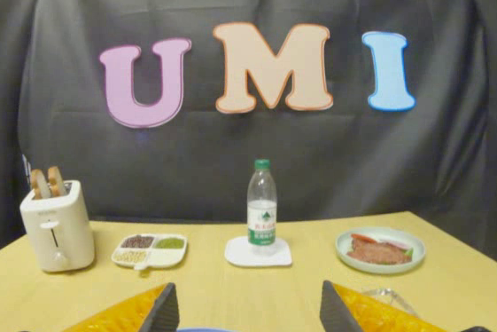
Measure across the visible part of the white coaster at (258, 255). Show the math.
Actual size ≈ 14.4 cm
Opposite edges: (224, 252), (291, 252)
Size in pixels = 291 − 224 = 67 px
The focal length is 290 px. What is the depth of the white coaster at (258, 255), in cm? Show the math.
Distance = focal length × actual size ÷ size in pixels = 290 × 14.4 ÷ 67 = 62.3 cm
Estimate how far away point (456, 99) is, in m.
0.823
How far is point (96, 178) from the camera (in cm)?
84.7
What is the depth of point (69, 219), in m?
0.471
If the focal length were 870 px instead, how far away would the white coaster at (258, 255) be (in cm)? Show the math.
Distance = focal length × actual size ÷ size in pixels = 870 × 14.4 ÷ 67 = 187.0 cm
